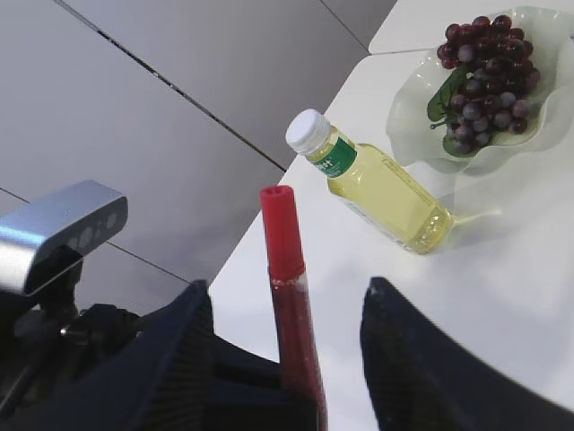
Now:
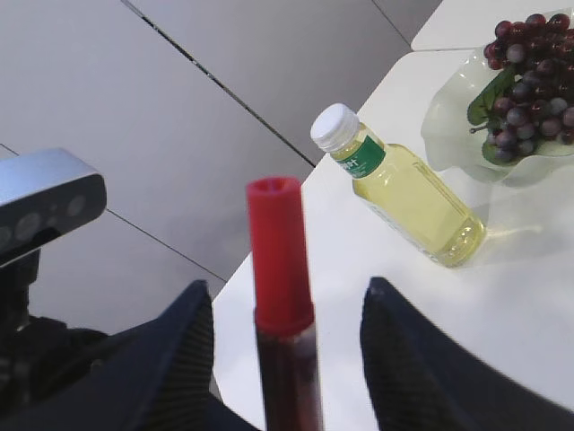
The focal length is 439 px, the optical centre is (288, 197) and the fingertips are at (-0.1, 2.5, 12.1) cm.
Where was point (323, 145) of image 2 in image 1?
[298, 149]
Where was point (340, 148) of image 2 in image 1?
[314, 151]
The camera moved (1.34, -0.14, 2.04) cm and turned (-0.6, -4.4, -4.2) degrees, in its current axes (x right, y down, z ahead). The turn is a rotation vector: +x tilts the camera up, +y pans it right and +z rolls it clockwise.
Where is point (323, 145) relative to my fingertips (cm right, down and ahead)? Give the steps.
Match in image 1: (298, 149)
Lens distortion: small
Without the rotation = (298, 149) rotated by (0.6, 4.4, 4.2) degrees = (336, 146)
Parallax in x = 336 - 323 = 13 px
Pixels from centre = 336 - 288 = 48 px
Depth = (focal length * move right - pixels from centre * move ahead) / parallax = (439 * 1.34 - 48 * 2.04) / 13 = (588.26 - 97.92) / 13 = 490.34 / 13 = 37.7 cm
Right of the camera = (x - centre x) * depth / focal length = (323 - 288) * 37.7 / 439 = 3.0 cm
Down from the camera = (y - centre y) * depth / focal length = (145 - 197) * 37.7 / 439 = -4.5 cm
From the fingertips = (right, down, depth) - fingertips = (3.0, -4.5, 37.7) - (-0.1, 2.5, 12.1) = (3.1, -7.0, 25.6) cm
Between the fingers? no
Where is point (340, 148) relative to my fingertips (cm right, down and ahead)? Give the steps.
Match in image 1: (314, 151)
Lens distortion: small
Without the rotation = (314, 151) rotated by (0.6, 4.4, 4.2) degrees = (352, 149)
Parallax in x = 352 - 340 = 12 px
Pixels from centre = 352 - 288 = 64 px
Depth = (focal length * move right - pixels from centre * move ahead) / parallax = (439 * 1.34 - 64 * 2.04) / 12 = (588.26 - 130.56) / 12 = 457.7 / 12 = 38.1 cm
Right of the camera = (x - centre x) * depth / focal length = (340 - 288) * 38.1 / 439 = 4.5 cm
Down from the camera = (y - centre y) * depth / focal length = (148 - 197) * 38.1 / 439 = -4.3 cm
From the fingertips = (right, down, depth) - fingertips = (4.5, -4.3, 38.1) - (-0.1, 2.5, 12.1) = (4.6, -6.8, 26.0) cm
Between the fingers? no
